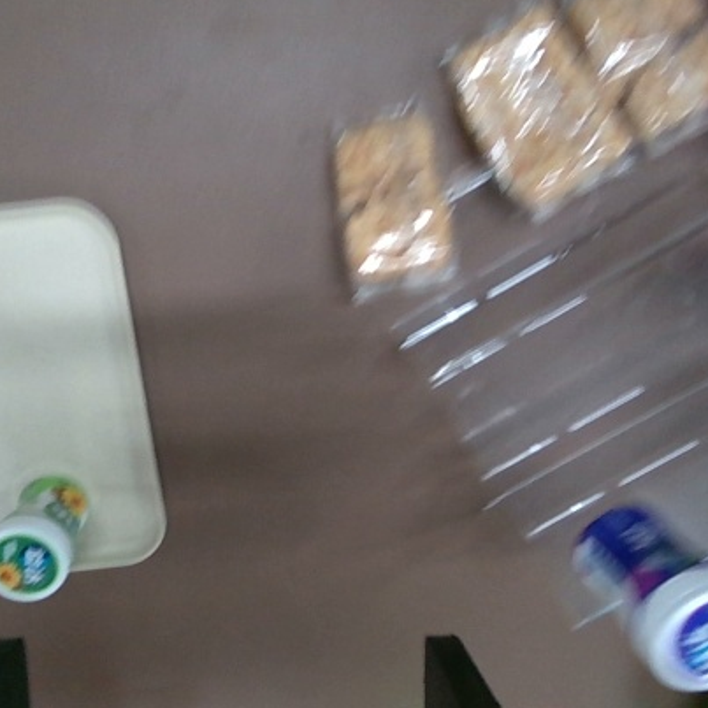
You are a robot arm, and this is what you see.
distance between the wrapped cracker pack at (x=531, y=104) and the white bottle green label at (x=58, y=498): 40 cm
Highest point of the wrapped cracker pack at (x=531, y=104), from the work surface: 6 cm
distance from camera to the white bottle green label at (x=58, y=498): 48 cm
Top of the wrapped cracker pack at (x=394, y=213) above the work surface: 6 cm
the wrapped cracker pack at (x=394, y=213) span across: 7 cm
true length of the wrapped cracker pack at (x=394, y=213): 11 cm
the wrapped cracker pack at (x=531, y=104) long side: 11 cm
